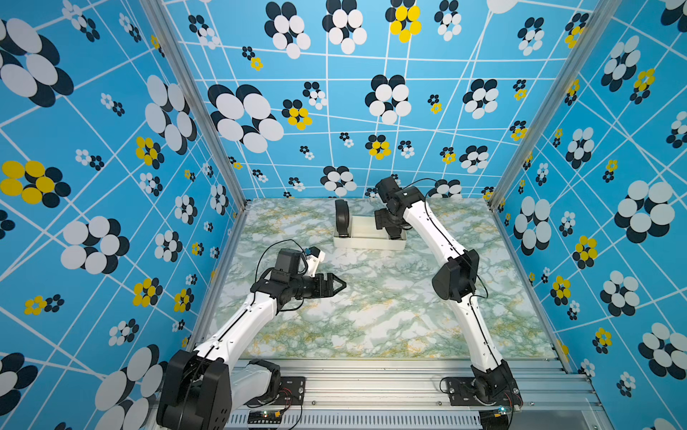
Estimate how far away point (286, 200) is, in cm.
124.8
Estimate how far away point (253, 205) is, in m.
1.228
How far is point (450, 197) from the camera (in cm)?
125.0
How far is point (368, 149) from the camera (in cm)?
106.5
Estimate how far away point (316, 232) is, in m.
1.129
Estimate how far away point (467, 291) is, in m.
0.667
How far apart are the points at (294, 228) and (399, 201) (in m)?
0.571
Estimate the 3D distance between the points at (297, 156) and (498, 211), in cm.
95.7
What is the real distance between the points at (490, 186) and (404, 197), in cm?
70.0
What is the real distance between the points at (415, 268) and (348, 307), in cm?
29.6
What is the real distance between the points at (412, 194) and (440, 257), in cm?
18.6
